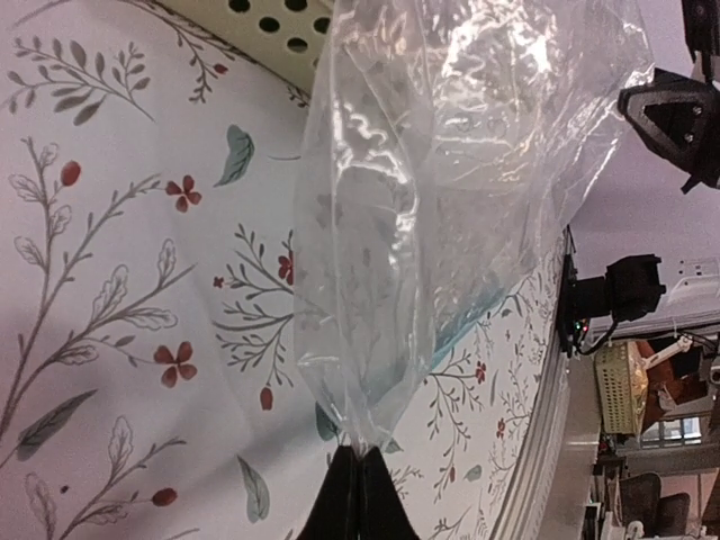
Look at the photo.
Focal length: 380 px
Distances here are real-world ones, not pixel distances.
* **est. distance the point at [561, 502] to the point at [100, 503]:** 57.0 centimeters
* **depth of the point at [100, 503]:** 7.6 centimeters
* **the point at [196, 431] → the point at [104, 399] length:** 3.1 centimeters
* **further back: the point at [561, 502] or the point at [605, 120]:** the point at [561, 502]
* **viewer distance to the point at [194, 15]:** 11.7 centimeters
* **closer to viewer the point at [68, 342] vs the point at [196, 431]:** the point at [68, 342]
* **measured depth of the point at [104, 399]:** 8.5 centimeters
